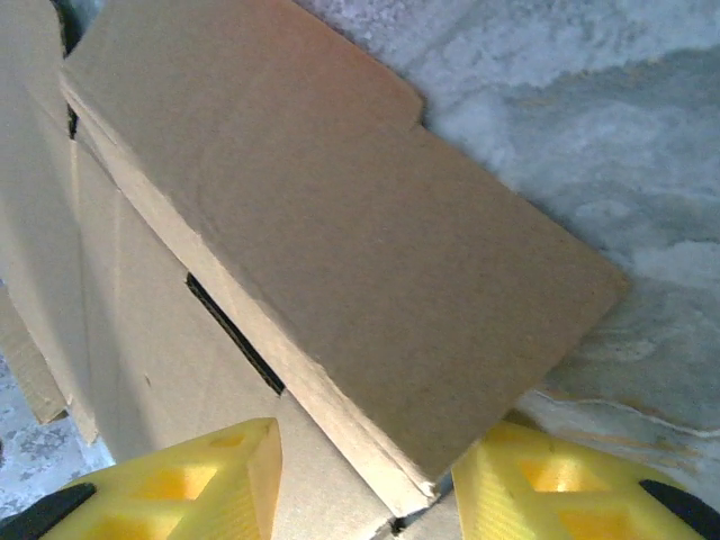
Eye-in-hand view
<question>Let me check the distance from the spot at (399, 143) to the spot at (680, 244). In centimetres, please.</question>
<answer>5cm</answer>
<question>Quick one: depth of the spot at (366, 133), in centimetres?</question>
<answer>9cm</answer>
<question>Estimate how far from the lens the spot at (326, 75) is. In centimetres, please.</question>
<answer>10cm</answer>
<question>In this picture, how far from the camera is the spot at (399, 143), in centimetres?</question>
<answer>9cm</answer>
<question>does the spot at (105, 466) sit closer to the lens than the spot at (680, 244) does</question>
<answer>No</answer>
